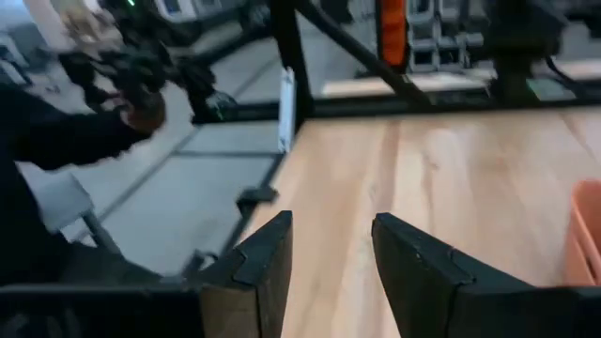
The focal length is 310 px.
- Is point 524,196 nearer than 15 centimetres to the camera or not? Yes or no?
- no
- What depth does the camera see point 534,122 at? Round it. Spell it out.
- forty-four centimetres
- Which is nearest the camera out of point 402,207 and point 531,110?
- point 402,207
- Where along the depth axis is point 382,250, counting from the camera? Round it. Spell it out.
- nine centimetres
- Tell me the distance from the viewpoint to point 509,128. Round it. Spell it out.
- forty-five centimetres
